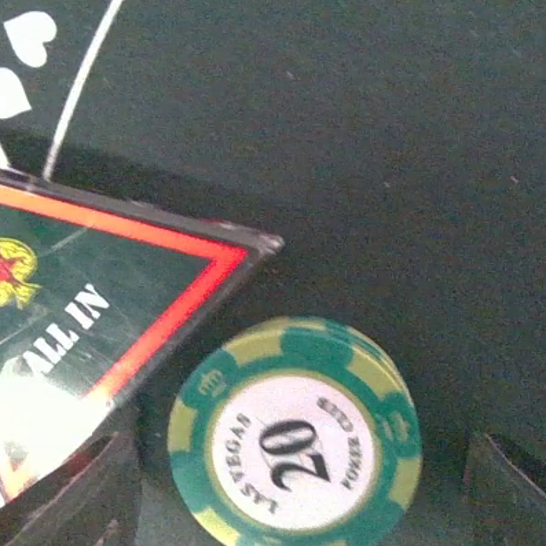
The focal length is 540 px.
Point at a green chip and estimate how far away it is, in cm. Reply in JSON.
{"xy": [295, 440], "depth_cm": 8.3}
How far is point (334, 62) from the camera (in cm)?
8.7
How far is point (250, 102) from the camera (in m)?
0.09
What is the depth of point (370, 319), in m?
0.09
